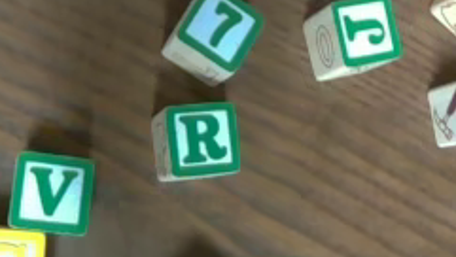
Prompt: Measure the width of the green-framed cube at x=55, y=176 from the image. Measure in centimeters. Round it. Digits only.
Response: 3

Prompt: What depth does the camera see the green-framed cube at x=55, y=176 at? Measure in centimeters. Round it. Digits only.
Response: 24

